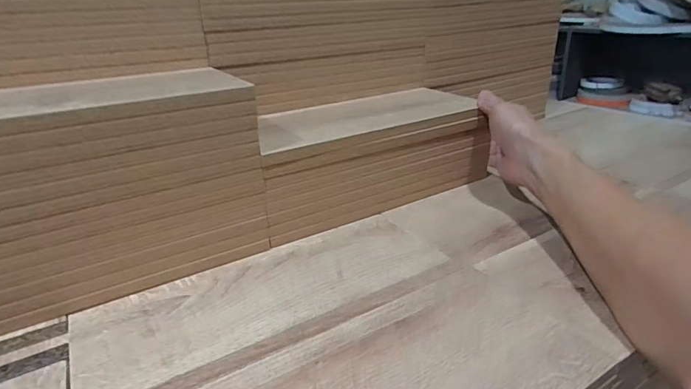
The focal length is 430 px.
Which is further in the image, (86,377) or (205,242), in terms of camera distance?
(205,242)

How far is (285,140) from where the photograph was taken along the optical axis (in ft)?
1.394

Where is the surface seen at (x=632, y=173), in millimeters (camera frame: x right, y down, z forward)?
(392, -29, 585)

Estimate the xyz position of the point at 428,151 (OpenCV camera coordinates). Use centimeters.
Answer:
(9.5, -5.0, 49.7)

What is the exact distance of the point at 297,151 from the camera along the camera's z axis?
16.11 inches

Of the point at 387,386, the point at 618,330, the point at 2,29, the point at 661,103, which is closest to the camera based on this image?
the point at 387,386

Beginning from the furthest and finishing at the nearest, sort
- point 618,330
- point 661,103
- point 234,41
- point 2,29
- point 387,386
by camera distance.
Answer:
point 661,103, point 234,41, point 2,29, point 618,330, point 387,386

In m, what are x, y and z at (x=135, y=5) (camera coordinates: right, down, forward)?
(-0.200, -0.180, 0.417)

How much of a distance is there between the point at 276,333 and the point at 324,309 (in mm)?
42

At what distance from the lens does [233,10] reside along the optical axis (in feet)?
1.507

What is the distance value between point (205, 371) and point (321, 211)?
0.196 metres

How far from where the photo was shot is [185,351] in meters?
0.304

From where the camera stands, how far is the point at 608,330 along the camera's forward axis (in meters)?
0.302

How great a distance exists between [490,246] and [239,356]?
24.6 centimetres

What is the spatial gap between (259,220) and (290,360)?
0.156m

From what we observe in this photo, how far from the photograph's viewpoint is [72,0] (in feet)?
1.281

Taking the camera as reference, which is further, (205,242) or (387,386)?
(205,242)

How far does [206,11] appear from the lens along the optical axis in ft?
1.471

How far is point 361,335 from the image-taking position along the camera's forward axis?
0.306 meters

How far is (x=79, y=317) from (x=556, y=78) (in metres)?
2.810

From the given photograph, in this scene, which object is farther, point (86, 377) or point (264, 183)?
point (264, 183)

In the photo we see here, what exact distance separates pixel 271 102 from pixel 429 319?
1.036ft

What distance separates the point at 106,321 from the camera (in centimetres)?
34.0
